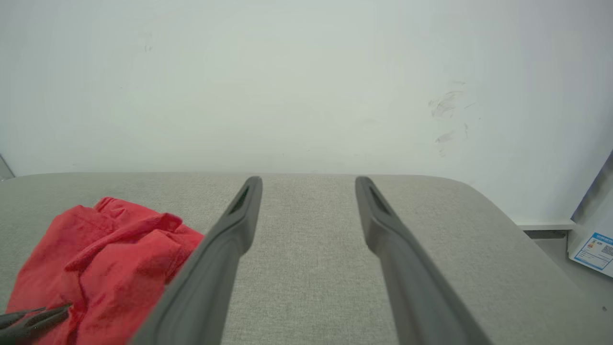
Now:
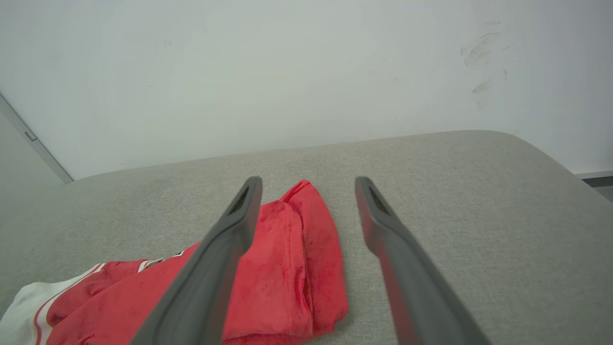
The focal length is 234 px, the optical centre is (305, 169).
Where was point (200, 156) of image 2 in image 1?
[163, 167]
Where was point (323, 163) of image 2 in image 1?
[292, 193]
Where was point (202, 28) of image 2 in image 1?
[187, 40]
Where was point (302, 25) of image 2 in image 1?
[288, 56]
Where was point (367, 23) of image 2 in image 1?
[349, 65]
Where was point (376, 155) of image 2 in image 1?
[345, 191]
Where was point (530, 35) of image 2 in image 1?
[490, 98]
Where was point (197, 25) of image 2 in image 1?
[182, 37]
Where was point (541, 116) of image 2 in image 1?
[494, 170]
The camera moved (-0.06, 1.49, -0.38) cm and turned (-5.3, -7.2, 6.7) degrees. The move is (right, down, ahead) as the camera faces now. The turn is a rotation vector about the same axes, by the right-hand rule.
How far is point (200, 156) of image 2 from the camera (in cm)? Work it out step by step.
Same point in image 1: (163, 167)
Lens distortion: small
Without the rotation = (163, 167) rotated by (5.3, 7.2, -6.7) degrees = (200, 160)
Shift in y = 160 - 156 = 4 px, too small to triangulate
Depth by eye ≈ 74.9 cm
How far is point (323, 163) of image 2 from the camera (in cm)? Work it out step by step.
Same point in image 1: (292, 193)
Lens distortion: small
Without the rotation = (292, 193) rotated by (5.3, 7.2, -6.7) degrees = (323, 171)
Shift in y = 171 - 163 = 8 px, too small to triangulate
Depth by eye ≈ 41.9 cm
